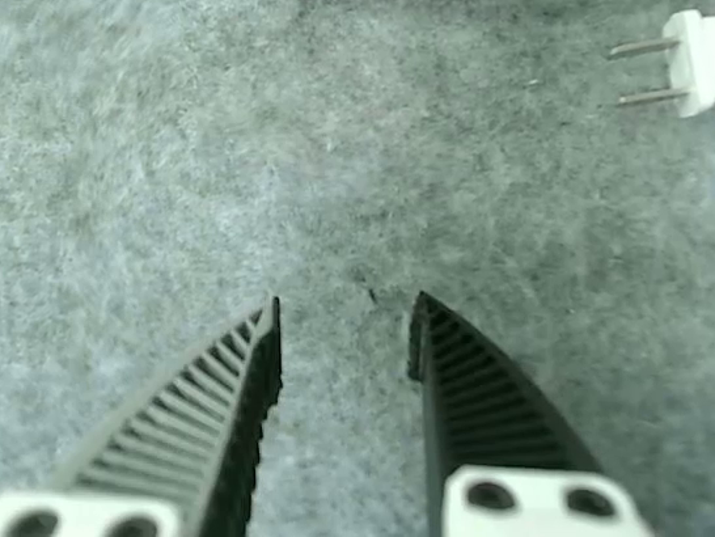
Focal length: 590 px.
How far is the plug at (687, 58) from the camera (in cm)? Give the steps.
True size ≈ 2.5 cm
Edge pixels: (687, 11), (687, 117)
Size in pixels = 117 - 11 = 106 px
Depth = focal length · true size / size in pixels = 590 · 2.5 / 106 = 13.9 cm
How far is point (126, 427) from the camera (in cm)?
8.8
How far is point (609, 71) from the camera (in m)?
0.15
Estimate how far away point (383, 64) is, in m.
0.16
